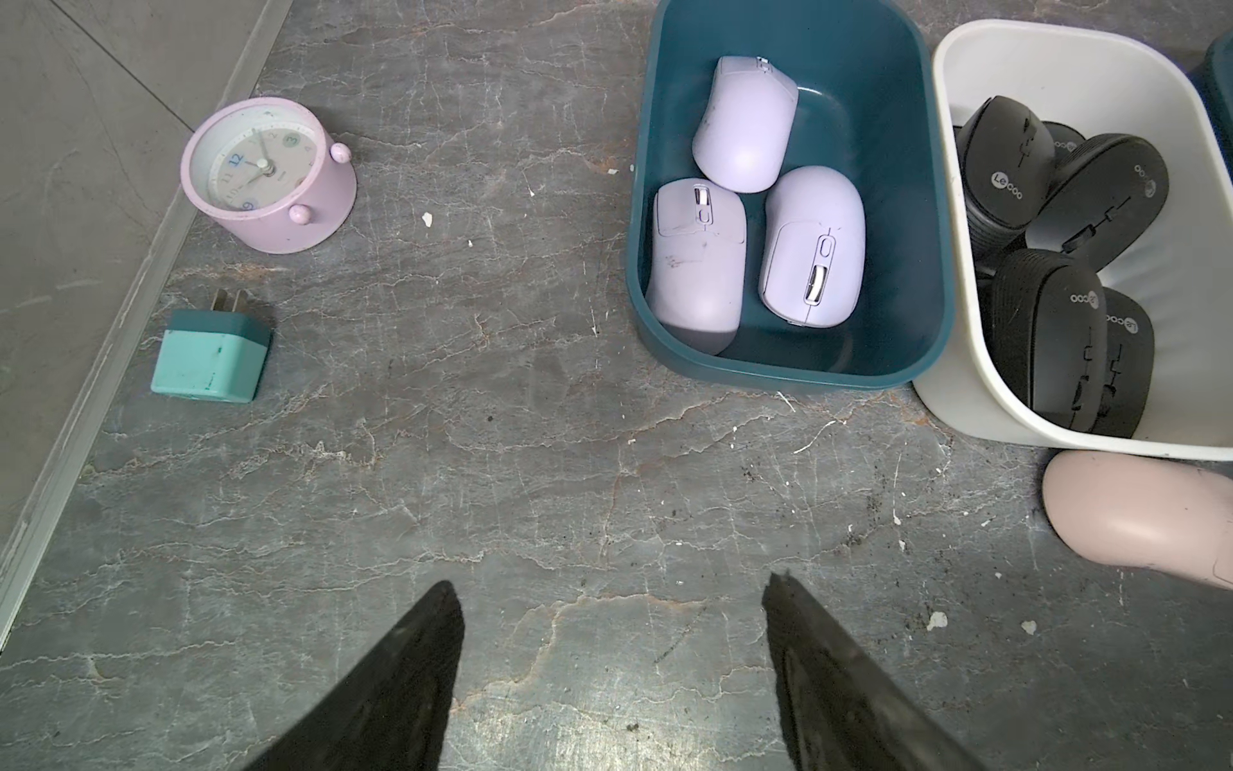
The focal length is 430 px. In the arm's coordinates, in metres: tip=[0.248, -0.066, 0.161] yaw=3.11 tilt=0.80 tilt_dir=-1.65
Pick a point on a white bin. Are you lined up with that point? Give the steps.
White bin: pixel (1093, 81)
Spot straight below the gripper: (600, 560)
Offset right in the image: about 0.319 m
Offset up in the image: about 0.275 m
Image right, in the arm's axes = (cos(yaw), sin(yaw)) = (cos(3.11), sin(3.11)) = (-1.000, 0.032)
Image up, in the arm's axes = (-sin(yaw), cos(yaw)) = (-0.032, -1.000)
Move = offset right * image right + offset up * image up = 0.319 * (-1.000, 0.032) + 0.275 * (-0.032, -1.000) = (-0.328, -0.265) m
Goal = tip + move = (0.248, -0.066) + (-0.328, -0.265) = (-0.080, -0.331) m
Length of the move = sqrt((-0.328)^2 + (-0.265)^2) = 0.422 m
Lined up (within 0.02 m)? 0.422 >= 0.02, so no
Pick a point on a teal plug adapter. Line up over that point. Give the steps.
Teal plug adapter: pixel (216, 344)
Spot straight below the gripper: (600, 560)
Offset right in the image: about -0.213 m
Offset up in the image: about 0.105 m
Image right, in the arm's axes = (cos(yaw), sin(yaw)) = (cos(3.11), sin(3.11)) = (-1.000, 0.032)
Image up, in the arm's axes = (-sin(yaw), cos(yaw)) = (-0.032, -1.000)
Move = offset right * image right + offset up * image up = -0.213 * (-1.000, 0.032) + 0.105 * (-0.032, -1.000) = (0.210, -0.112) m
Goal = tip + move = (0.248, -0.066) + (0.210, -0.112) = (0.458, -0.178) m
Length of the move = sqrt(0.210^2 + (-0.112)^2) = 0.238 m
Lined up before moving (within 0.02 m)? 0.238 >= 0.02, so no
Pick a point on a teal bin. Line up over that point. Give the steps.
Teal bin: pixel (845, 46)
Spot straight below the gripper: (600, 560)
Offset right in the image: about 0.159 m
Offset up in the image: about 0.300 m
Image right, in the arm's axes = (cos(yaw), sin(yaw)) = (cos(3.11), sin(3.11)) = (-1.000, 0.032)
Image up, in the arm's axes = (-sin(yaw), cos(yaw)) = (-0.032, -1.000)
Move = offset right * image right + offset up * image up = 0.159 * (-1.000, 0.032) + 0.300 * (-0.032, -1.000) = (-0.169, -0.295) m
Goal = tip + move = (0.248, -0.066) + (-0.169, -0.295) = (0.079, -0.361) m
Length of the move = sqrt((-0.169)^2 + (-0.295)^2) = 0.340 m
Lined up before moving (within 0.02 m)? 0.340 >= 0.02, so no
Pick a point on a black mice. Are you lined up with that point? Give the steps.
Black mice: pixel (1004, 142)
Spot straight below the gripper: (600, 560)
Offset right in the image: about 0.227 m
Offset up in the image: about 0.212 m
Image right, in the arm's axes = (cos(yaw), sin(yaw)) = (cos(3.11), sin(3.11)) = (-1.000, 0.032)
Image up, in the arm's axes = (-sin(yaw), cos(yaw)) = (-0.032, -1.000)
Move = offset right * image right + offset up * image up = 0.227 * (-1.000, 0.032) + 0.212 * (-0.032, -1.000) = (-0.234, -0.205) m
Goal = tip + move = (0.248, -0.066) + (-0.234, -0.205) = (0.014, -0.271) m
Length of the move = sqrt((-0.234)^2 + (-0.205)^2) = 0.311 m
Lined up (within 0.02 m)? 0.311 >= 0.02, so no
